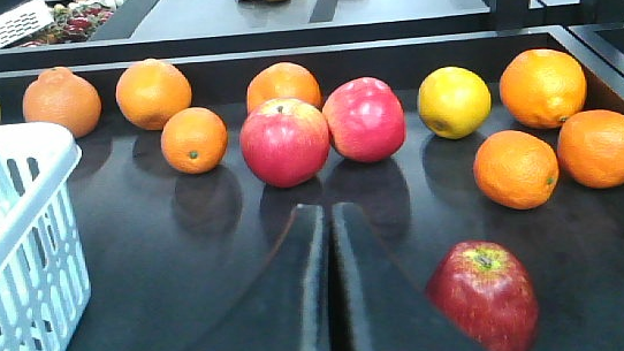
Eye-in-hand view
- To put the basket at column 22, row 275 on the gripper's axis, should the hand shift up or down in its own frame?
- In the tool frame, pointing straight at the basket at column 22, row 275 requires the gripper to move down.
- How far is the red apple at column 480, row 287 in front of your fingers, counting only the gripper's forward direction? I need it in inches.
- 8 in in the pointing direction.
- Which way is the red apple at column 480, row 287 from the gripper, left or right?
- I'm going with right.
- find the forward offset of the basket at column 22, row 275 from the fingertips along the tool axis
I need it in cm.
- Looks like 20 cm.
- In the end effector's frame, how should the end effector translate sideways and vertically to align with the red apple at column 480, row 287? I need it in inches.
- You'd move 4 in to the right and 7 in down.
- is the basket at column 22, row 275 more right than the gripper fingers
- Nope
